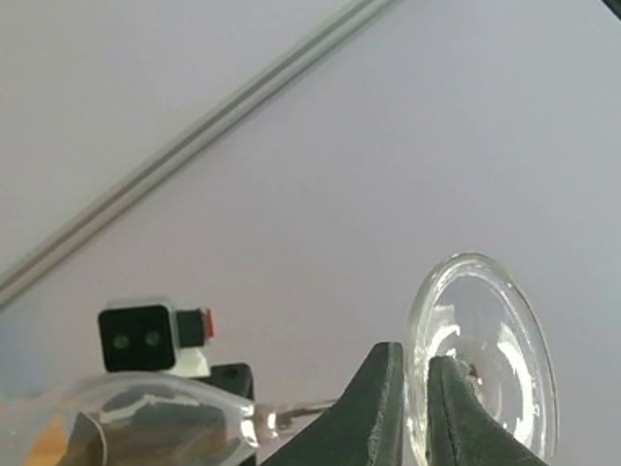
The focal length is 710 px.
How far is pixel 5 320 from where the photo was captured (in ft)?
3.423

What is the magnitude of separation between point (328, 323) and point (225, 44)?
368mm

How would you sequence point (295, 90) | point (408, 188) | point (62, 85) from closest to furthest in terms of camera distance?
point (62, 85) → point (408, 188) → point (295, 90)

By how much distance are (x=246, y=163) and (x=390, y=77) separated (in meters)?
0.225

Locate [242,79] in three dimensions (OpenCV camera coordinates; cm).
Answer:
(-8.7, -20.5, 98.4)

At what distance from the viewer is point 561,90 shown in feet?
2.853

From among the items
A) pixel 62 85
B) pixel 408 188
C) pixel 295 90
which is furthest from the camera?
pixel 295 90

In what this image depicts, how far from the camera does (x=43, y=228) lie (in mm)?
1007

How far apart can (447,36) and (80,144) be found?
481 mm

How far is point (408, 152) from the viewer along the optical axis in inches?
36.16

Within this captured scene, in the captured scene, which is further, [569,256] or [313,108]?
[313,108]

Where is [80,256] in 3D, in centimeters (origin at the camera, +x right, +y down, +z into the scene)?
(-31.3, 3.5, 103.1)

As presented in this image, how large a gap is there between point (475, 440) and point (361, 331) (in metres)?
0.805

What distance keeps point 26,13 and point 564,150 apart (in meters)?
0.603

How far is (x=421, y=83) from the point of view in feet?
3.055

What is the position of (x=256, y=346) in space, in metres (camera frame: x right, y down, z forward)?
(-0.067, 0.148, 0.928)

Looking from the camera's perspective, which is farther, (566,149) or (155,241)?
(155,241)

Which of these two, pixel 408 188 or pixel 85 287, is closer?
pixel 408 188

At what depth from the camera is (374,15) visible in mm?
968

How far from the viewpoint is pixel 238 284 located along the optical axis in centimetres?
95.4

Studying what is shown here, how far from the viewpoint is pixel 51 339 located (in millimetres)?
1017

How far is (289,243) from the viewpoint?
0.945 m

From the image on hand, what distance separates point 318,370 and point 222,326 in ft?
0.474
